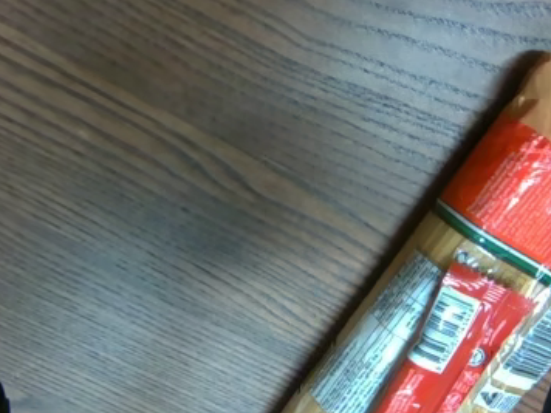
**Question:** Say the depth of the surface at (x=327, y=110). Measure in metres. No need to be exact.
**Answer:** The surface at (x=327, y=110) sits about 0.21 m away.

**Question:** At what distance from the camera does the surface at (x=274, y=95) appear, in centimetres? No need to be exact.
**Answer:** Approximately 20 cm.

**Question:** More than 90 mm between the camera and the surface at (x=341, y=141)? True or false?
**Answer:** True

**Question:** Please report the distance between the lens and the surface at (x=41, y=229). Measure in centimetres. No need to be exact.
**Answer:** I'd estimate 22 cm.

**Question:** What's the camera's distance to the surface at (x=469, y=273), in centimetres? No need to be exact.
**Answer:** 19 cm.

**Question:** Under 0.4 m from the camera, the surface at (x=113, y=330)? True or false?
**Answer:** True

